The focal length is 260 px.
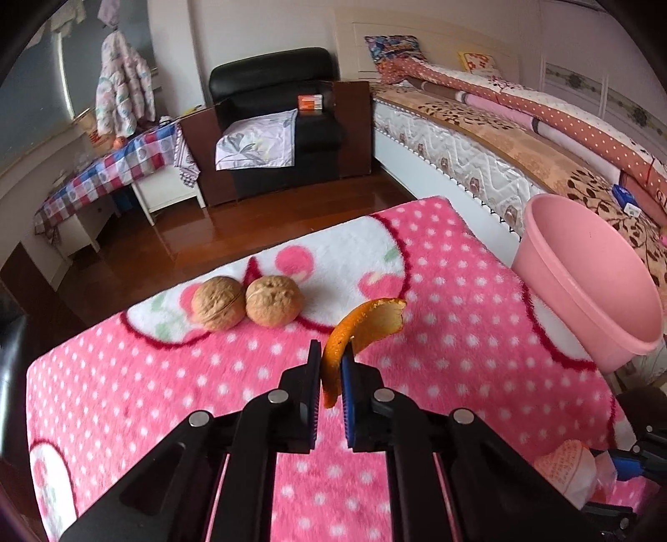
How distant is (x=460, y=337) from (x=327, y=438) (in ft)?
0.340

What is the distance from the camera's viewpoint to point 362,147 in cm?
118.7

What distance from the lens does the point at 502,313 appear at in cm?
15.6

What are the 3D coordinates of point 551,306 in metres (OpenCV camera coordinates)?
(0.184, 0.020, 0.156)

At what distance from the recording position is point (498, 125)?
52.6cm

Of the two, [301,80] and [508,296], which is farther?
[301,80]

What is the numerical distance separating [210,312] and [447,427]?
0.467 feet

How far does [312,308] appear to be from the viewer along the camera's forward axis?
175 mm

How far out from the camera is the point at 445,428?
2.61 inches

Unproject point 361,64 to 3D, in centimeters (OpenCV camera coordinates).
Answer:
(19.7, -145.5, 124.8)

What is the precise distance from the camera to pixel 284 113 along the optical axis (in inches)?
44.91

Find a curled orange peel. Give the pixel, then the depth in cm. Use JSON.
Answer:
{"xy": [362, 327], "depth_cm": 12.4}

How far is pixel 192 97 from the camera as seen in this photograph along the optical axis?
120.0 cm

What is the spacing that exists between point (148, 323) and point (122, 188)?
1963 mm

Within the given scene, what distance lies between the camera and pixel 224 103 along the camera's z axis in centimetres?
101.0

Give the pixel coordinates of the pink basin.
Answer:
(584, 271)

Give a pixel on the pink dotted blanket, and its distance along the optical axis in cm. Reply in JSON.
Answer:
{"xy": [458, 333], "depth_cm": 15.3}

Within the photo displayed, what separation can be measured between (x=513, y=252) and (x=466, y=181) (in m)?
0.256

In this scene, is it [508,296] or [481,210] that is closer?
[508,296]

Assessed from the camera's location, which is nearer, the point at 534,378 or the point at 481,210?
the point at 534,378
